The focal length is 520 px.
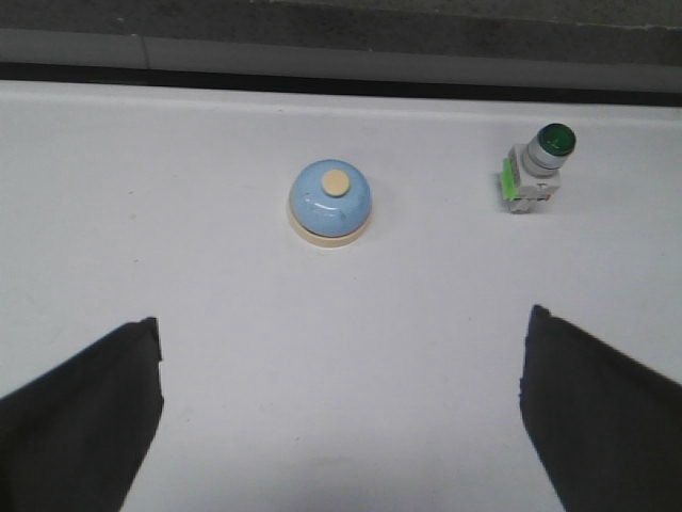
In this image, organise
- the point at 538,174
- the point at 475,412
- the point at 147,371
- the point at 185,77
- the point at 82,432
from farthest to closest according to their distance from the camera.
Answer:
the point at 185,77 > the point at 538,174 > the point at 475,412 > the point at 147,371 > the point at 82,432

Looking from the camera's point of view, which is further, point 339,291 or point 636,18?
point 636,18

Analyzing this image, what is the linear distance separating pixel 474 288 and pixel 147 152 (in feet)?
0.864

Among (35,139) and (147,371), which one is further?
(35,139)

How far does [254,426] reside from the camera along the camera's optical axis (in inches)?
12.66

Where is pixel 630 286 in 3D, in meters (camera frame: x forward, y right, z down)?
(0.404, 0.221, 0.041)

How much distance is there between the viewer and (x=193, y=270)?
35.9 centimetres

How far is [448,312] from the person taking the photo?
374 millimetres

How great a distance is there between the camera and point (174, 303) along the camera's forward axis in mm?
347

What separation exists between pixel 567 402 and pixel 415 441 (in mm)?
265

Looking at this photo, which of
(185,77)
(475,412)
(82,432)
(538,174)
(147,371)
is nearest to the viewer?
(82,432)

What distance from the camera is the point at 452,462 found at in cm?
33.0

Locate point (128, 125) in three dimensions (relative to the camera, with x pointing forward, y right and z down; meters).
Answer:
(0.401, -0.163, -0.081)

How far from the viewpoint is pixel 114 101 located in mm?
408

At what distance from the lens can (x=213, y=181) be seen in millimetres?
391

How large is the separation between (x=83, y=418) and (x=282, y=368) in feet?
0.889

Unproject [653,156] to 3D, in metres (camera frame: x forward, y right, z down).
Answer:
(0.466, 0.276, -0.067)

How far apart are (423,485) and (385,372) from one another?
7.0 centimetres

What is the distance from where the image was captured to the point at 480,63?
427 millimetres

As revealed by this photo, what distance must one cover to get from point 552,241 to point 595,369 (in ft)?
1.158

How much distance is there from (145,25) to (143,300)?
18.6cm

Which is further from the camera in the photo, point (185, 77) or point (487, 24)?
point (185, 77)

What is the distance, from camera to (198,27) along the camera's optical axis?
36.3cm
